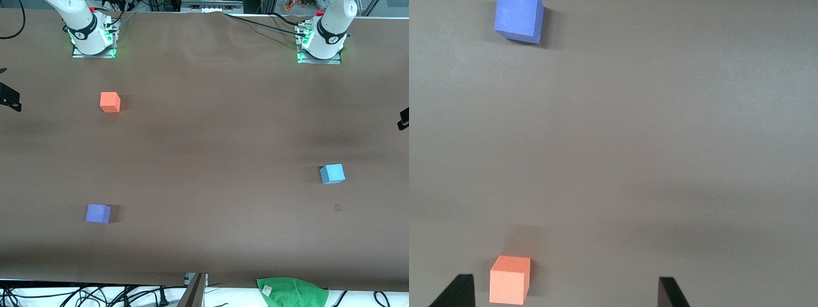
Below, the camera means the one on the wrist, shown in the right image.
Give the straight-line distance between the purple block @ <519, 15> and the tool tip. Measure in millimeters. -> 424 mm
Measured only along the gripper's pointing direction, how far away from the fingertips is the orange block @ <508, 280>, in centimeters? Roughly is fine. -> 37 cm
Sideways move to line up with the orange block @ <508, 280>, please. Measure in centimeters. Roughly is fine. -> 13 cm left
